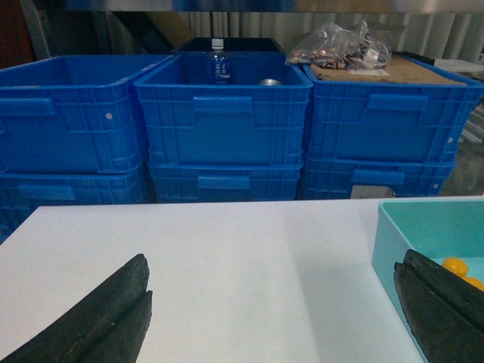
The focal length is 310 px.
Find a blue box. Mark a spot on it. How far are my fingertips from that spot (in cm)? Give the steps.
Where the fingertips would meet: pixel (275, 258), depth ≈ 10.0 cm
Blue box: pixel (243, 122), depth ≈ 56.5 cm
Forward = object depth − fingertip depth = 56.5 − 10.0 = 46.5 cm
Right of the fingertips ≈ -1.9 cm
Down from the fingertips ≈ -14.5 cm
Straight-line distance = √(forward² + right² + down²) = √(46.5² + (-1.9)² + (-14.5)²) = 48.7 cm
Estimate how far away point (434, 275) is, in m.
0.09
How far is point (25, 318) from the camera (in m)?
0.37
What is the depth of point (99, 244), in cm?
48.7
